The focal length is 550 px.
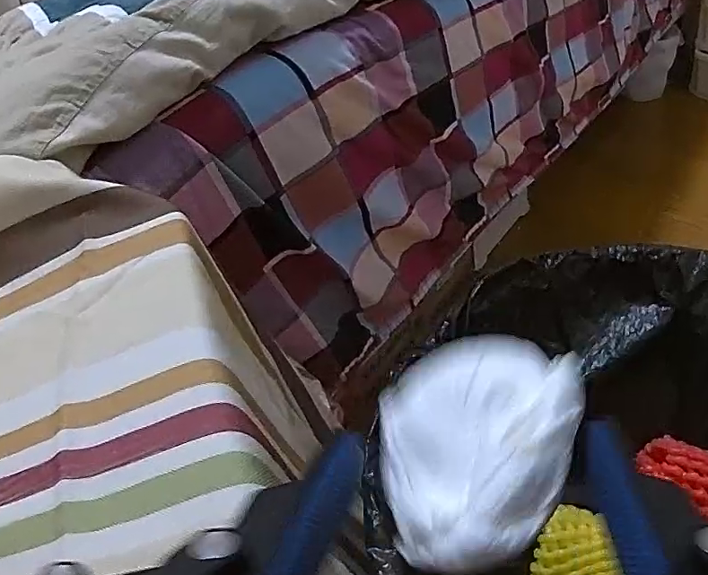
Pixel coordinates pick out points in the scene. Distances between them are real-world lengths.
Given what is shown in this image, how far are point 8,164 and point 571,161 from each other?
49.90 inches

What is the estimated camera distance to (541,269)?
10.59 inches

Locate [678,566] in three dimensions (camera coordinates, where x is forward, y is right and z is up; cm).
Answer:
(6.4, 4.7, -4.3)

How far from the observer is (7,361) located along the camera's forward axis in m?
0.211

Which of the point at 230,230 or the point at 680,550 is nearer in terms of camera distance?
the point at 680,550

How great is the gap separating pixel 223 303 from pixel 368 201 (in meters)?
0.324

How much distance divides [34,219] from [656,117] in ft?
5.125

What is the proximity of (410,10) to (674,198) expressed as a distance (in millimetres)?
900

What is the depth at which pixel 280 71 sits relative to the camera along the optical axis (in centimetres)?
44.6

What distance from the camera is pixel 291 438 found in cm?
22.1

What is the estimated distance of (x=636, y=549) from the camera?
2.94 inches

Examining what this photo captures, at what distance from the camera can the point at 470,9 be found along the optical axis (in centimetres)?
59.1

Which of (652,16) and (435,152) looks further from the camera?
(652,16)

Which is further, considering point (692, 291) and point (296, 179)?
point (296, 179)

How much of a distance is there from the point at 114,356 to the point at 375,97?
1.327 ft

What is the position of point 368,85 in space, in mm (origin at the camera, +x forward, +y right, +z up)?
(513, 9, 196)

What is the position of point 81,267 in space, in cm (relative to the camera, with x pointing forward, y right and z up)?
(24.4, -13.3, 1.0)

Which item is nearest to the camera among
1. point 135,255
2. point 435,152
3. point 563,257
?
point 135,255

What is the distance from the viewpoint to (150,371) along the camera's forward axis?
188 millimetres

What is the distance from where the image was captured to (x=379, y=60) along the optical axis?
20.27 inches

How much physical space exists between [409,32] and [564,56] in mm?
403

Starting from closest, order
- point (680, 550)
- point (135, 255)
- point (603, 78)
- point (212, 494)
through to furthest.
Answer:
point (680, 550), point (212, 494), point (135, 255), point (603, 78)

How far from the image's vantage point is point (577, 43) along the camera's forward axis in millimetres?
818
